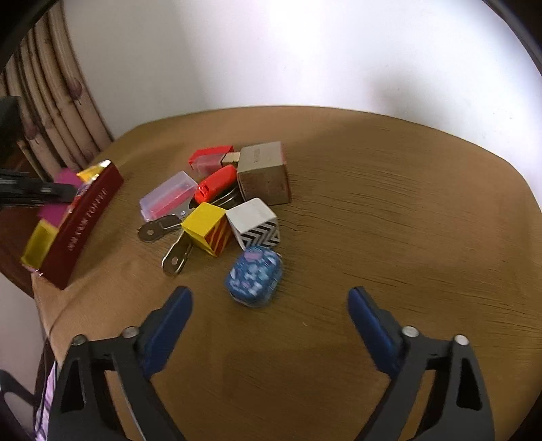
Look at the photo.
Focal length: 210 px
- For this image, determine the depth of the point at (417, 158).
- 20.8 cm
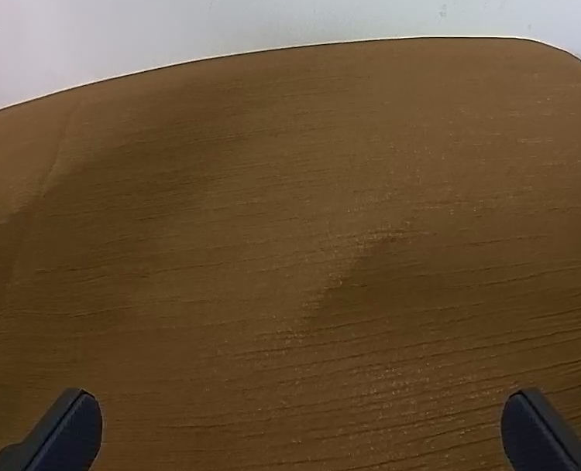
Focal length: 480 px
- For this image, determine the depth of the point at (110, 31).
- 35.8 cm
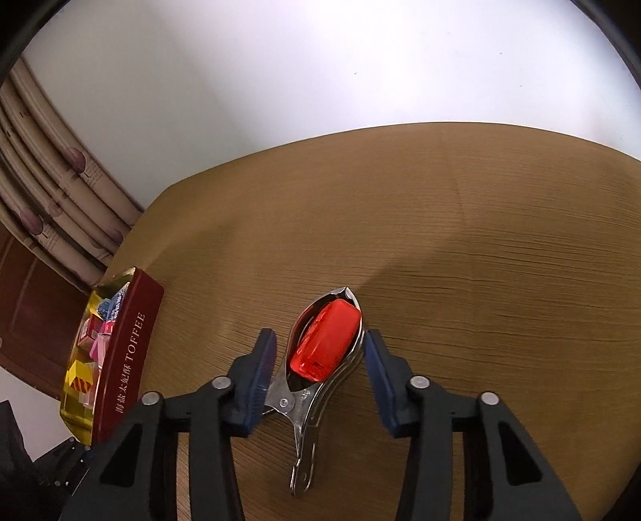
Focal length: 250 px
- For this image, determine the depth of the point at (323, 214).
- 22.2 cm
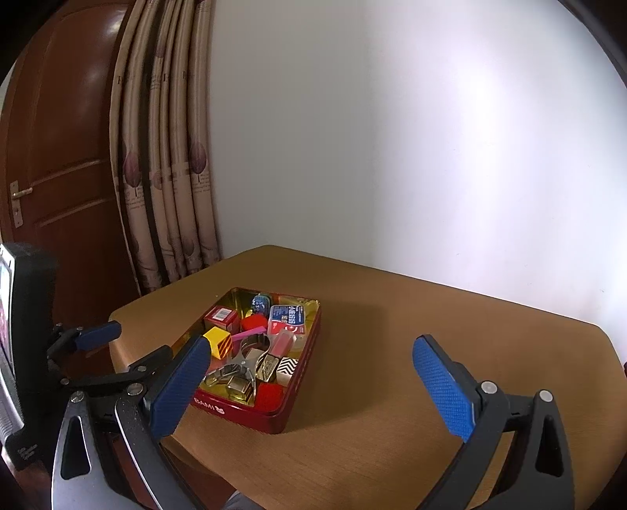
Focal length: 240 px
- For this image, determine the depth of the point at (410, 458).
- 18.5 cm
